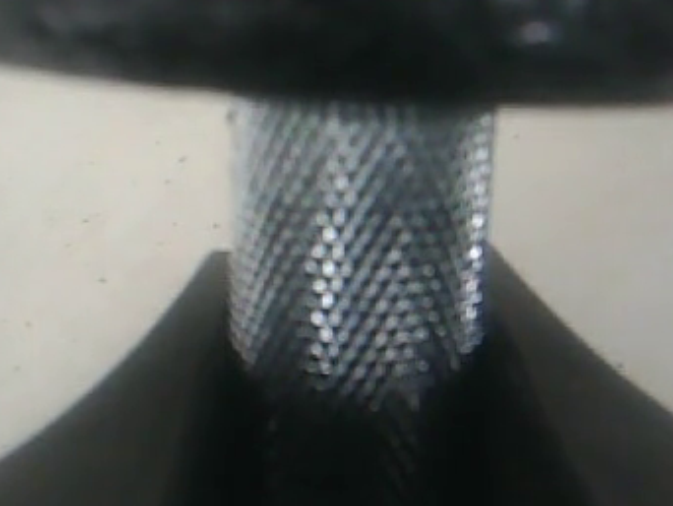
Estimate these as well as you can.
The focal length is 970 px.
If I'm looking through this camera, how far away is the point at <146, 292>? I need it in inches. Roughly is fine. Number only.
9
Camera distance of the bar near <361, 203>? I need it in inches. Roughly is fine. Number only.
4
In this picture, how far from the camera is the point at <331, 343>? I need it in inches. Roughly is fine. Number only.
4
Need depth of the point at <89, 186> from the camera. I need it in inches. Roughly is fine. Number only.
10
